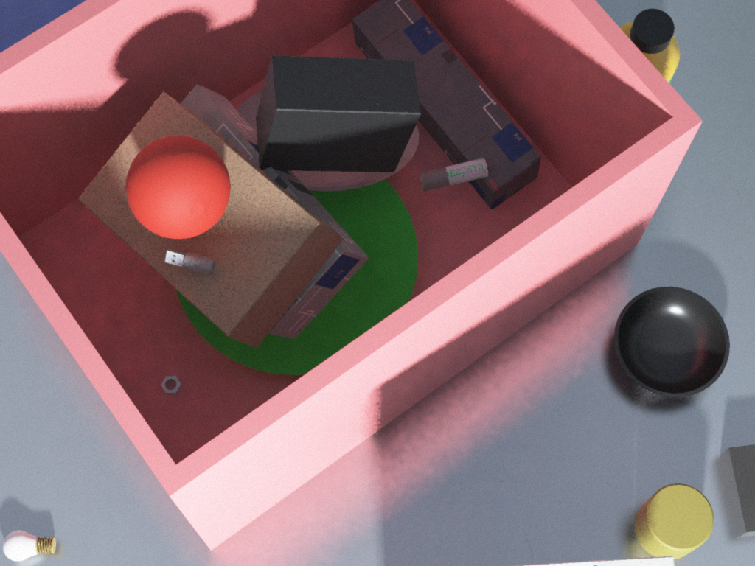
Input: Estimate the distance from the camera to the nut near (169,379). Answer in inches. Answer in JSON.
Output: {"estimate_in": 40.7}
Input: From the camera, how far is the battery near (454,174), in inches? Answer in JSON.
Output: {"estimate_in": 40.8}
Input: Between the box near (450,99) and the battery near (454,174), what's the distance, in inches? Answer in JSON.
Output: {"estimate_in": 2.7}
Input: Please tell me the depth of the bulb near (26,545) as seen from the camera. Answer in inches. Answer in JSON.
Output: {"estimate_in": 38.6}
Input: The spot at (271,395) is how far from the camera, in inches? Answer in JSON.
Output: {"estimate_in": 40.7}
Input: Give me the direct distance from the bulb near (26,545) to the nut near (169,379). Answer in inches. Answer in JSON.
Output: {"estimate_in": 6.1}
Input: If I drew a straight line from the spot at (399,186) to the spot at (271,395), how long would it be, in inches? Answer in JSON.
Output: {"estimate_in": 7.7}
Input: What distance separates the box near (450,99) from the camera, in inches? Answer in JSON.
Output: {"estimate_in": 42.0}
